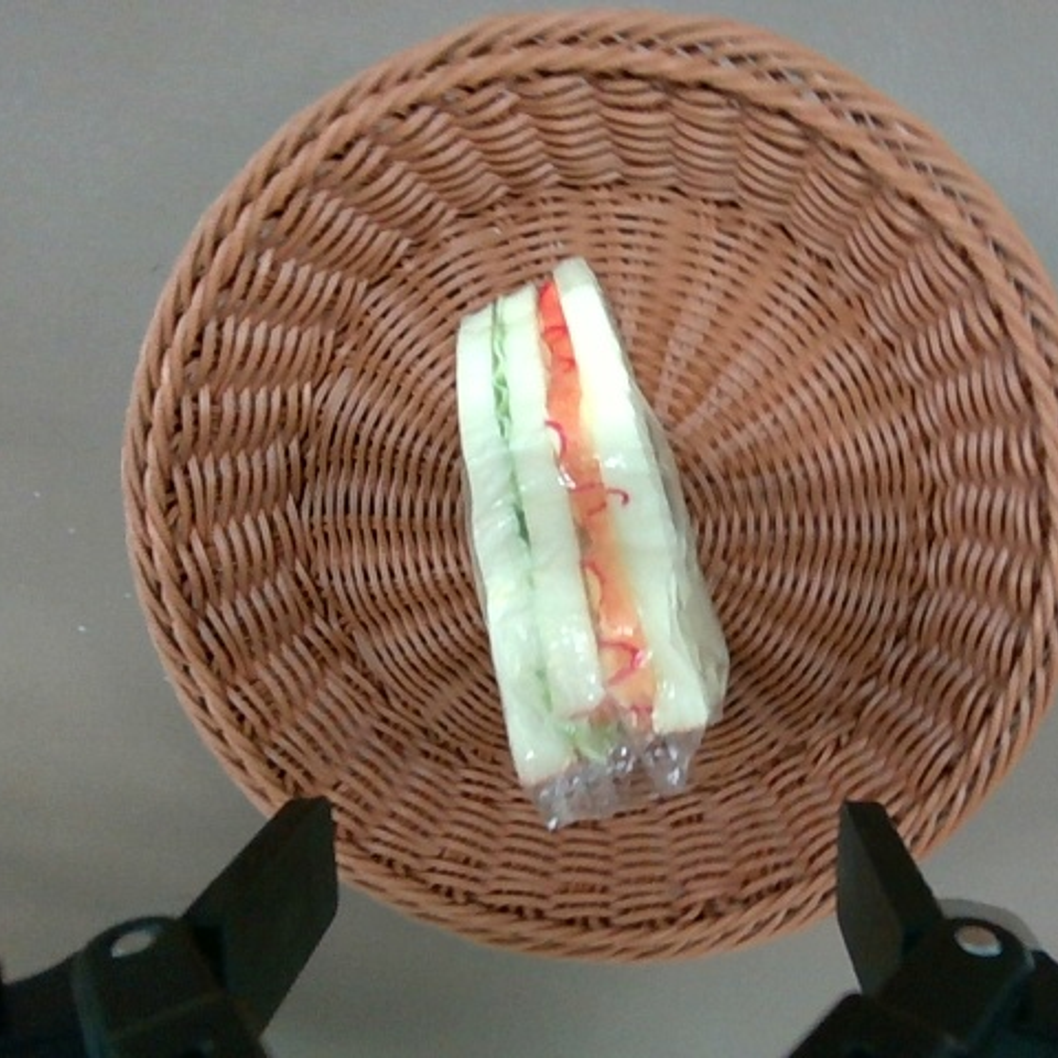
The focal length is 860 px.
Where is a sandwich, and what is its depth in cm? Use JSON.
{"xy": [585, 574], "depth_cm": 20.6}
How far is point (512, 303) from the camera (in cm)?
25.6
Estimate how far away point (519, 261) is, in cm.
27.8
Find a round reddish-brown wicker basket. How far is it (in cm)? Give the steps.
Pixel: (937, 331)
Edges: (203, 740), (1017, 229)
Span in pixels = sqrt((1017 - 203)**2 + (740 - 229)**2) = 961 px
Actual span ~ 29.2 cm
Distance = focal length * actual span / span in pixels = 860 * 29.2 / 961 = 26.1 cm
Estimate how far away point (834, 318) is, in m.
0.282
